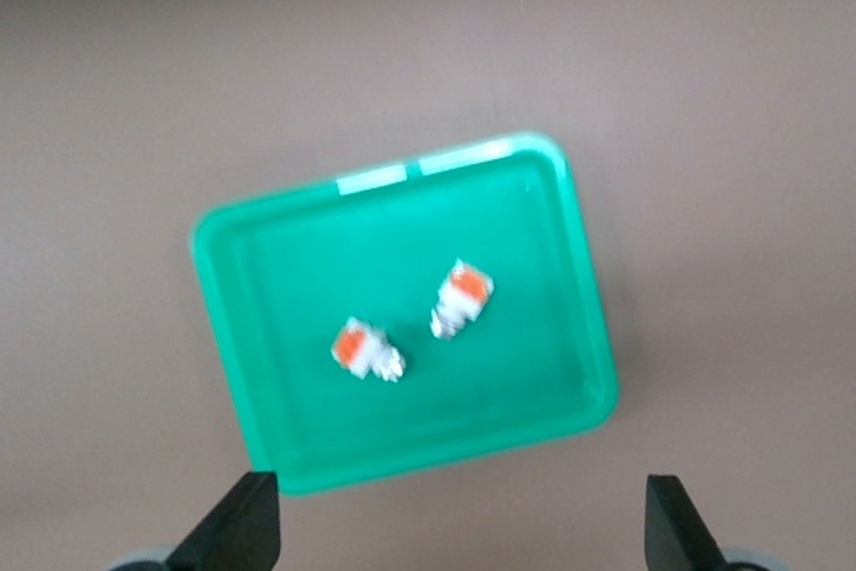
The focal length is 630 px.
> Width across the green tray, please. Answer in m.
Roughly 0.328 metres.
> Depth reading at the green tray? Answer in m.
0.563 metres.
